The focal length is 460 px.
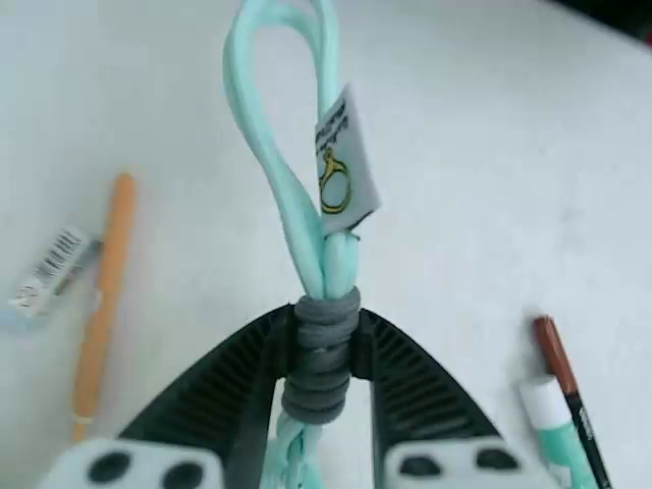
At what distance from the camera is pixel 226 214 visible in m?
0.271

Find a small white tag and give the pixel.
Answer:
[346,168]

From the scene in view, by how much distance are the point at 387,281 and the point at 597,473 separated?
5.95 inches

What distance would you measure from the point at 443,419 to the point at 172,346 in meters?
0.206

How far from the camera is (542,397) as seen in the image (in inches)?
9.80

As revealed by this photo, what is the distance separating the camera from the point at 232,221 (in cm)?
27.1

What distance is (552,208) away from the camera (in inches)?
11.05

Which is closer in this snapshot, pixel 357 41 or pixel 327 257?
pixel 327 257

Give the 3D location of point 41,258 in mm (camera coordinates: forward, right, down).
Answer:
(255, -163, 8)

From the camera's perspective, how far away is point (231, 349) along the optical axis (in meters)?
0.112

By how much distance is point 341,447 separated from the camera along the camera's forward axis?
258 mm

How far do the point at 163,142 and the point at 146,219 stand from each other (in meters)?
0.047

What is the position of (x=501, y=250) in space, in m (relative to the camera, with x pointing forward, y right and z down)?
(0.276, 0.099, 0.003)

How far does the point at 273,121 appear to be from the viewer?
0.277 metres

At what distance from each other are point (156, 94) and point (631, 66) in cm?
29.7

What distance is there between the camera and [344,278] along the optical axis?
0.416 ft
